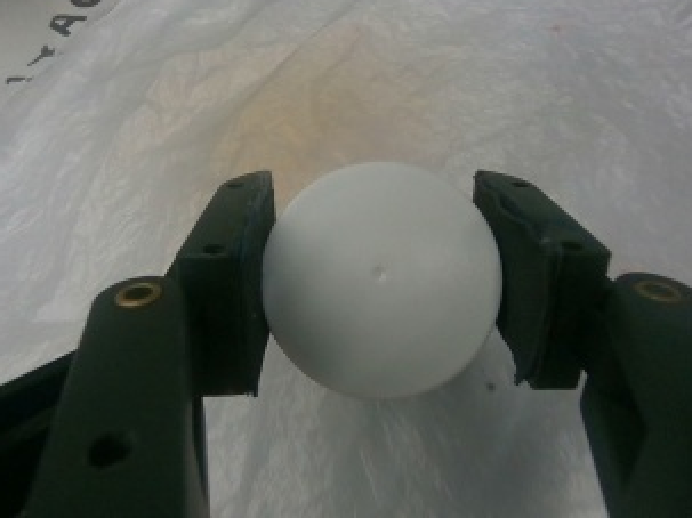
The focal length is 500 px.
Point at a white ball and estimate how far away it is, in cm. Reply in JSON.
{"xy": [382, 265], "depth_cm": 7.5}
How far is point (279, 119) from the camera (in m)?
0.195
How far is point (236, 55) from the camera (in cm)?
21.9
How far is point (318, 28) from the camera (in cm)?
22.0
